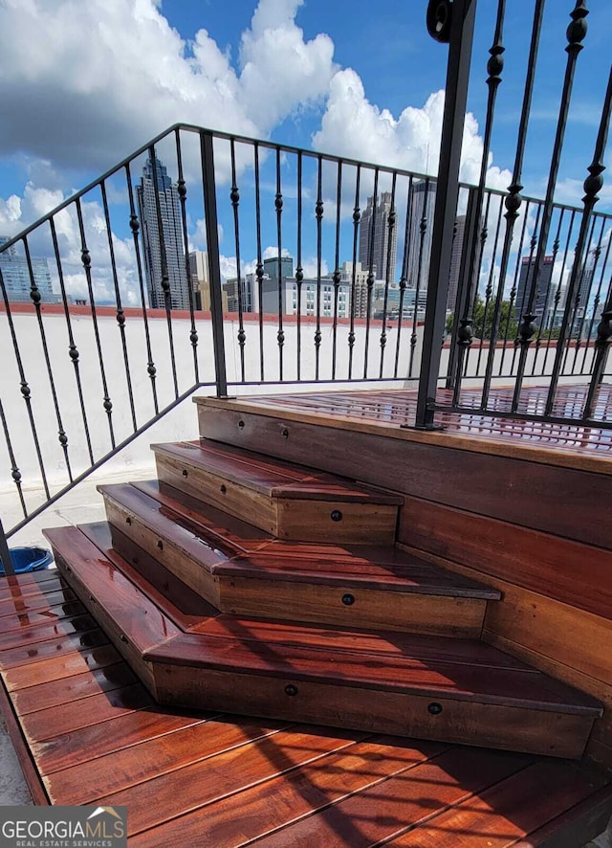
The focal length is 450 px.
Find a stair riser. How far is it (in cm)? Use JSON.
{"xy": [374, 711], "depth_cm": 113.2}
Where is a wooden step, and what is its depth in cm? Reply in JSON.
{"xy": [322, 667], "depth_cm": 114.9}
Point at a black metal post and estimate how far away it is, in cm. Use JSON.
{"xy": [213, 260], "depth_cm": 207.6}
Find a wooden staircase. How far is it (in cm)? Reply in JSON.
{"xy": [303, 607], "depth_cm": 131.1}
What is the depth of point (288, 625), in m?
1.311
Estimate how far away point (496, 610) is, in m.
1.214
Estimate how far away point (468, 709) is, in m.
1.078
